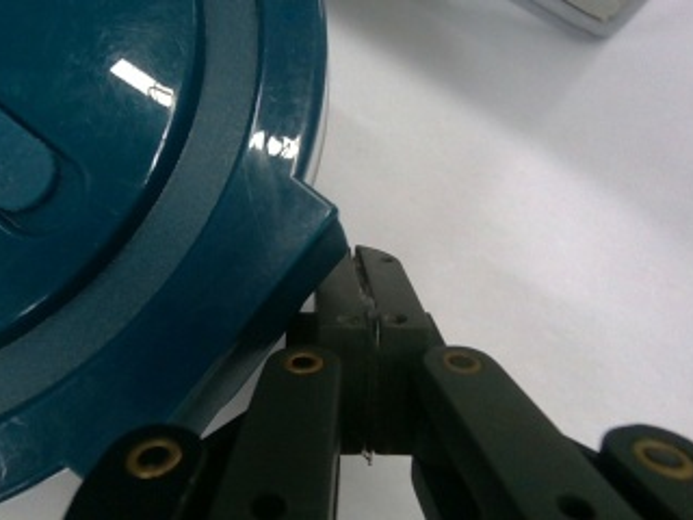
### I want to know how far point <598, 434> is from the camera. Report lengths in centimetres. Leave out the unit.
13.0

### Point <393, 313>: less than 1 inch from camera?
no

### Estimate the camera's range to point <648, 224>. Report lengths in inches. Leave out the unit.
5.6

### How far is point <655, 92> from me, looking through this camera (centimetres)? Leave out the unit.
15.0

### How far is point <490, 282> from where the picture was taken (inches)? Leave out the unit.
5.4

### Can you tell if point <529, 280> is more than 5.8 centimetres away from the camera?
yes

